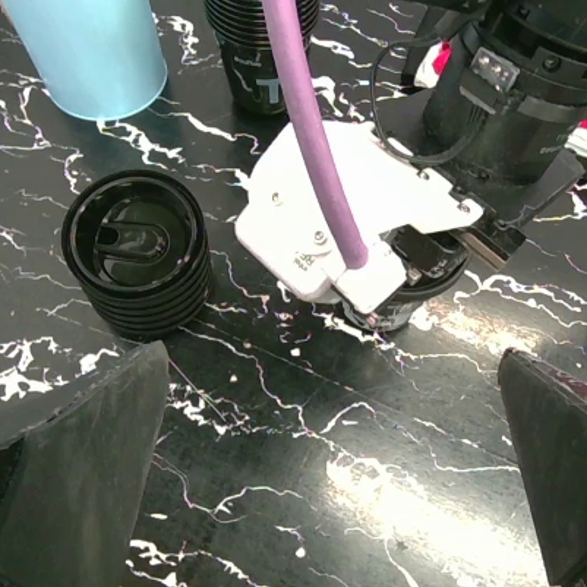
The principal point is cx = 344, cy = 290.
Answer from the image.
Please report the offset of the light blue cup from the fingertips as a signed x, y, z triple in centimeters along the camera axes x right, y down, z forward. (-18.5, -21.8, 24.6)
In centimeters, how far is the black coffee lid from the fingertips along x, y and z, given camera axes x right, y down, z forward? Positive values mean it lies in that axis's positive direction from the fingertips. (-13.7, -4.9, 22.8)
